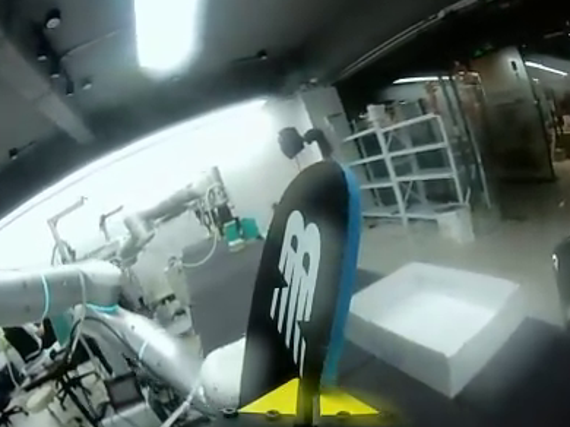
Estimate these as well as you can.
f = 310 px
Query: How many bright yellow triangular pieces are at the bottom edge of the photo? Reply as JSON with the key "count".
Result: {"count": 2}
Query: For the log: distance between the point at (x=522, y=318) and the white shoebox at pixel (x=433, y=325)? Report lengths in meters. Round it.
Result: Roughly 0.2 m.
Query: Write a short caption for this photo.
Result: Robot workspace with a logo-marked piece held up close
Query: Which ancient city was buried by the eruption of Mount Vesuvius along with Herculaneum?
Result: Pompeii
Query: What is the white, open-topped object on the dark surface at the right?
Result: An empty box
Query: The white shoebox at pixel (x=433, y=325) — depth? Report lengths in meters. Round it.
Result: Roughly 0.6 m.
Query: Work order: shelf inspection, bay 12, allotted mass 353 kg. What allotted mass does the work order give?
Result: 353 kg
